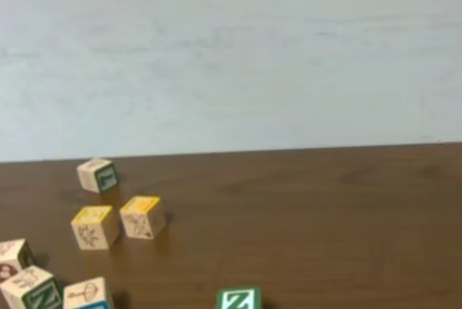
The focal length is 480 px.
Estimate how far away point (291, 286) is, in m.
0.383
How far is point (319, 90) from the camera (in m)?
0.580
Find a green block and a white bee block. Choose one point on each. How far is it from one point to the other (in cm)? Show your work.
Green block: pixel (237, 299), depth ≈ 33.0 cm
White bee block: pixel (6, 259), depth ≈ 39.5 cm
Offset across the image ≈ 20.4 cm
Depth offset = 39.5 − 33.0 = 6.5 cm
Total distance = √(offset across the image² + depth offset²) = √(20.4² + 6.5²) = 21.4 cm
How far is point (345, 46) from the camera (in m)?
0.553
